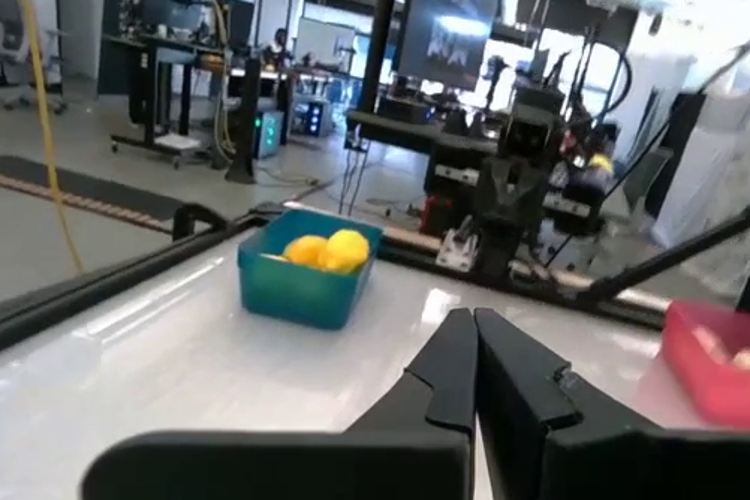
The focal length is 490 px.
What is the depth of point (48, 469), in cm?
28.6
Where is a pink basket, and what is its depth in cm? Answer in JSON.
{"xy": [743, 400], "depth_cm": 46.9}
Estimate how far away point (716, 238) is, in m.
0.642
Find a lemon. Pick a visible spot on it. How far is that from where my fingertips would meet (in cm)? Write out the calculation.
Where the fingertips would meet: pixel (471, 339), depth ~ 11.0 cm
Lemon: pixel (343, 256), depth ~ 50.6 cm
Forward = object depth - fingertip depth = 50.6 - 11.0 = 39.6 cm
Right of the fingertips ~ -9.6 cm
Down from the fingertips ~ -1.7 cm
Distance = sqrt(forward**2 + right**2 + down**2) = sqrt(39.6**2 + (-9.6)**2 + (-1.7)**2) = 40.8 cm
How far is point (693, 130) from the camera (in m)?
4.618
